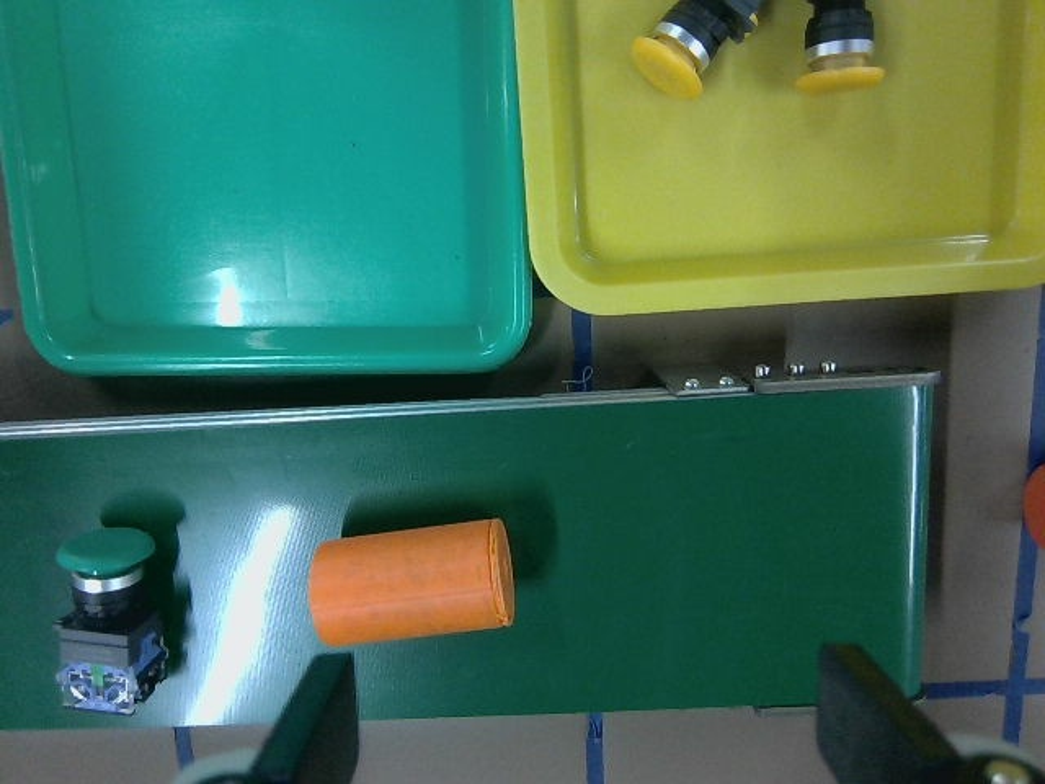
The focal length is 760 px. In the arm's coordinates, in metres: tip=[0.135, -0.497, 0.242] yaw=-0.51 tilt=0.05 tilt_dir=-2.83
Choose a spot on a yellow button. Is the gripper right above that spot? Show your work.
Yellow button: at (658, 61)
Where the gripper would land: (568, 470)
Error right in the picture ≈ 0.043 m
Error up in the picture ≈ 0.179 m
Picture right, in the arm's axes = (cos(yaw), sin(yaw)) = (cos(-0.51), sin(-0.51)) = (0.873, -0.488)
Picture up, in the arm's axes = (-sin(yaw), cos(yaw)) = (0.488, 0.873)
Move = error right × picture right + error up × picture up = 0.043 × (0.873, -0.488) + 0.179 × (0.488, 0.873) = (0.125, 0.135) m
Target = tip + move = (0.135, -0.497) + (0.125, 0.135) = (0.260, -0.362) m
Length of the move = √(0.125² + 0.135²) = 0.184 m
Lined up (within 0.02 m)? 0.184 ≥ 0.02, so no
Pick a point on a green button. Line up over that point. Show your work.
Green button: at (103, 554)
Where the gripper would land: (568, 470)
Error right in the picture ≈ -0.207 m
Error up in the picture ≈ -0.033 m
Picture right, in the arm's axes = (cos(yaw), sin(yaw)) = (cos(-0.51), sin(-0.51)) = (0.873, -0.488)
Picture up, in the arm's axes = (-sin(yaw), cos(yaw)) = (0.488, 0.873)
Move = error right × picture right + error up × picture up = -0.207 × (0.873, -0.488) + (-0.033) × (0.488, 0.873) = (-0.197, 0.072) m
Target = tip + move = (0.135, -0.497) + (-0.197, 0.072) = (-0.062, -0.425) m
Length of the move = √((-0.197)² + 0.072²) = 0.210 m
Lined up to begin with (within 0.02 m)? 0.210 ≥ 0.02, so no
